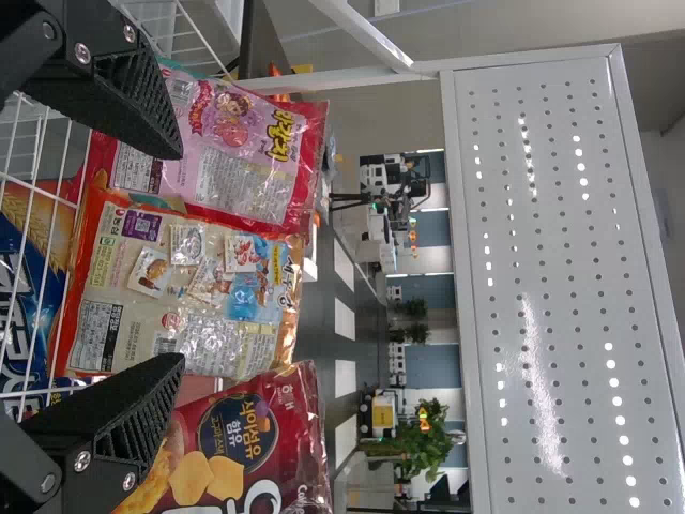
How long would a straight line from the point at <75, 104> to the point at <248, 209> be (mm)? Roughly is fine. Digits only. Answer: 334
Work out how far the point at <407, 36> is from the point at <419, 17>. Measure in mm. Roughly is fine. Digits only. Answer: 99
quick check: the point at <419, 17> or the point at <75, 104> closer to cam? Answer: point at <75, 104>
distance camera the point at <248, 209>
Measure in mm. Roughly is fine. Digits only. Answer: 450
Determine whether the point at <539, 218> is positioned farther from the camera than the point at <407, 36>. Answer: No
